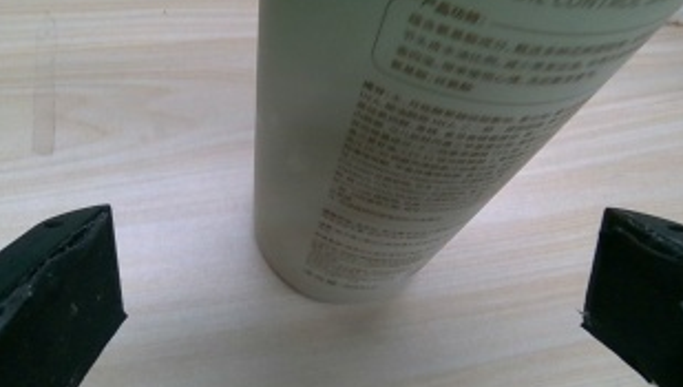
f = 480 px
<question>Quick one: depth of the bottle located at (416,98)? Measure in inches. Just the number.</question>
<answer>3.5</answer>
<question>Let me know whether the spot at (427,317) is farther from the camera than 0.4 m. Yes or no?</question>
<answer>No</answer>
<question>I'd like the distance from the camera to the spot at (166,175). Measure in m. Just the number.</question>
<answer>0.212</answer>
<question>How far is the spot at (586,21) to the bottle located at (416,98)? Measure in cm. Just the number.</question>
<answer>2.9</answer>
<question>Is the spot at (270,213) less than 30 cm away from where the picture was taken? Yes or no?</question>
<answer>Yes</answer>
